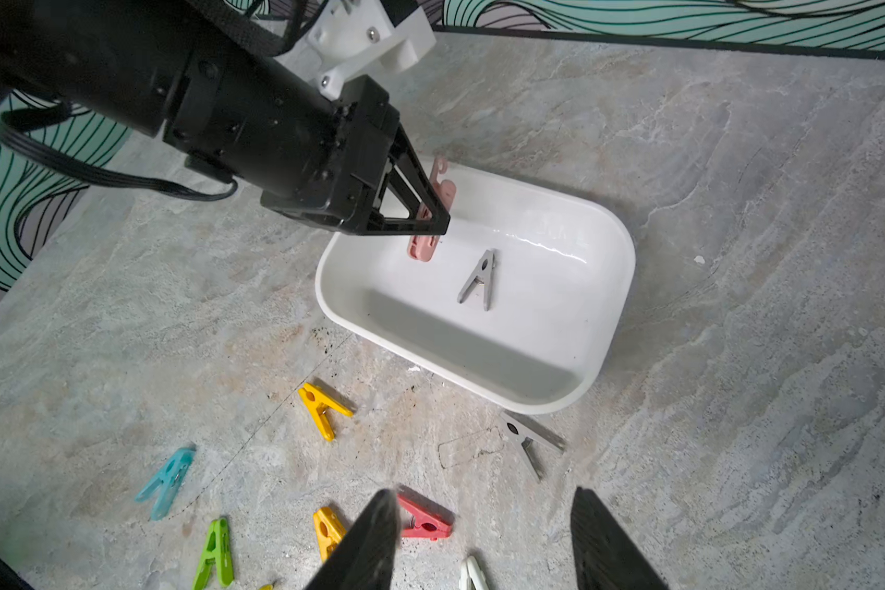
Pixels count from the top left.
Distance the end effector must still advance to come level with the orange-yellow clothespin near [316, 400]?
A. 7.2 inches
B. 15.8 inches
A

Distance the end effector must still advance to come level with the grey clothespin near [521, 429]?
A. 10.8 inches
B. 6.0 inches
B

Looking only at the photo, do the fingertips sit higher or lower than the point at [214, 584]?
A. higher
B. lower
A

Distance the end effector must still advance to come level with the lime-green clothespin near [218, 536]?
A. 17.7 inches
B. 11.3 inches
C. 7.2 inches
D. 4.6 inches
D

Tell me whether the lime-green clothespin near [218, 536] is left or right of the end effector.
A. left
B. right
A

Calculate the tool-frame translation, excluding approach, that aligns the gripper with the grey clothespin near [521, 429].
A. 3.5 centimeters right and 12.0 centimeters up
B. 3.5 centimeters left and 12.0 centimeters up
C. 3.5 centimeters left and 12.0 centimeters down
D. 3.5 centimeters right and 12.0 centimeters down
D

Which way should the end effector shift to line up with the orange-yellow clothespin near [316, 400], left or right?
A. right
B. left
B

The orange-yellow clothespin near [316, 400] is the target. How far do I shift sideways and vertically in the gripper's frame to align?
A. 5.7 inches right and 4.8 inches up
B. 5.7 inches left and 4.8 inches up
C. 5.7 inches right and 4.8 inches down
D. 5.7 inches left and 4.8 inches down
D

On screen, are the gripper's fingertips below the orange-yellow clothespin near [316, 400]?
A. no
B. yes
B

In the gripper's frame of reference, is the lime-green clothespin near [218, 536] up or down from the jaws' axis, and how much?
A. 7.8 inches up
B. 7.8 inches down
B

